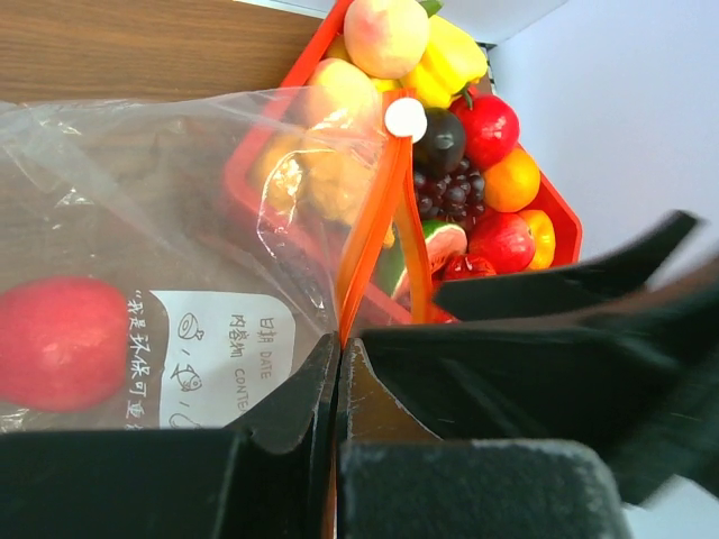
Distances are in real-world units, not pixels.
How far from the point at (361, 21) is the point at (317, 153)?

approximately 11.6 cm

How far from the point at (518, 481) is the point at (144, 117)?

approximately 35.0 cm

How far from the point at (487, 489) is the point at (499, 304)?

approximately 19.5 cm

How far does the point at (47, 298) lie from the point of view of this shot?

approximately 24.9 cm

depth check: the point at (361, 21) vs the point at (499, 304), which is farther

the point at (361, 21)

I wonder if the point at (317, 153) is further away from the camera than the point at (487, 489). Answer yes or no.

yes

